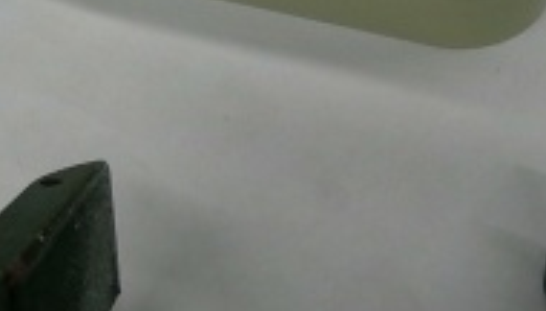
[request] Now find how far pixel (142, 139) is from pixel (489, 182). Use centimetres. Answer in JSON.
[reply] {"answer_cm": 6.7}
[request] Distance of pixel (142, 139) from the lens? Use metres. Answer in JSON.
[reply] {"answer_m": 0.125}
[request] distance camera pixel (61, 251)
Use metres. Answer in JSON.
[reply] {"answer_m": 0.074}
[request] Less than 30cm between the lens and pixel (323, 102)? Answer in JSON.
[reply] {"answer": true}
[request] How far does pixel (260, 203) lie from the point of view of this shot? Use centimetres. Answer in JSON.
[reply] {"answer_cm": 11.6}
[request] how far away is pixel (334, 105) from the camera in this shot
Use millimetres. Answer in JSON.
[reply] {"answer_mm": 125}
